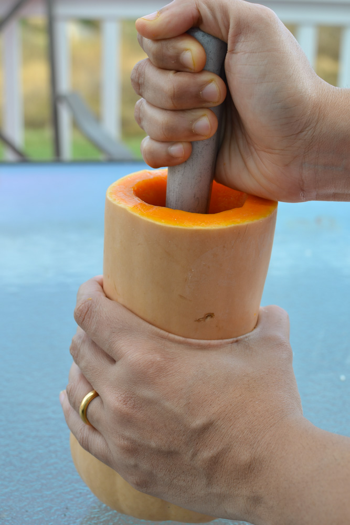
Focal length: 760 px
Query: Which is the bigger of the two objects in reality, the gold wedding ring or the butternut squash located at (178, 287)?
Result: butternut squash
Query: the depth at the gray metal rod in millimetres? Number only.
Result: 463
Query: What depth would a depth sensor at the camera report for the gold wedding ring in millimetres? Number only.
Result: 455
